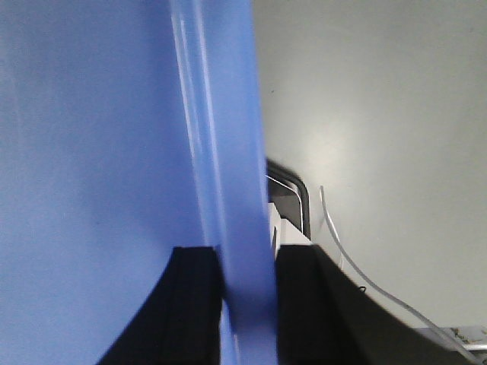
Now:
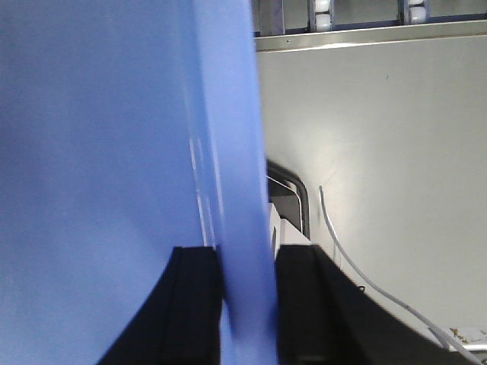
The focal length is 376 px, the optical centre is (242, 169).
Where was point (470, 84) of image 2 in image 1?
[473, 84]
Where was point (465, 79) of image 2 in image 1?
[468, 78]
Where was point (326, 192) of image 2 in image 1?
[327, 191]
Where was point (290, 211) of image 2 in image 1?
[290, 210]
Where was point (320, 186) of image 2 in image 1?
[321, 186]
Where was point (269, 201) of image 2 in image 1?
[270, 200]
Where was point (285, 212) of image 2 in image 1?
[286, 212]
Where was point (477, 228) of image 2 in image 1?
[479, 229]
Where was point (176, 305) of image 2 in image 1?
on the gripper
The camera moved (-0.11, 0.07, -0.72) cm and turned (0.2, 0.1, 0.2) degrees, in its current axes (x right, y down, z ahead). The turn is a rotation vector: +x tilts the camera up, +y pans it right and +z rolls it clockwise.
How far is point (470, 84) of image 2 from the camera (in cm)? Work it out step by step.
Match in image 1: (473, 84)
Lens distortion: small
Without the rotation = (473, 84) rotated by (-0.2, -0.1, -0.2) degrees = (472, 85)
Parallax in x = 472 - 470 = 2 px, too small to triangulate
Estimated depth ≈ 101.5 cm
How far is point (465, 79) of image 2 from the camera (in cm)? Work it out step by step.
Match in image 1: (468, 78)
Lens distortion: small
Without the rotation = (468, 78) rotated by (-0.2, -0.1, -0.2) degrees = (467, 79)
Parallax in x = 467 - 465 = 2 px, too small to triangulate
Estimated depth ≈ 101.9 cm
